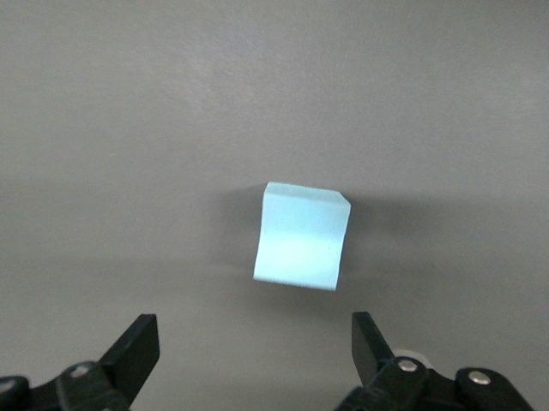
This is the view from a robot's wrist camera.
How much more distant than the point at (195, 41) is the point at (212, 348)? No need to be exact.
~55mm
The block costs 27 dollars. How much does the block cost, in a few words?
27 dollars
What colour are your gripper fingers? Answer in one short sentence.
My gripper fingers are black.
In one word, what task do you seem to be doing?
Grasping
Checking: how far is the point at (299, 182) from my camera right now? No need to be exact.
~272mm
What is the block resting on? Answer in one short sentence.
The block is resting on a plain, flat surface.
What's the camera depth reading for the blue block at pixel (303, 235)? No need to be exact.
~217mm
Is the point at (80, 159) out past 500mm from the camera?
no
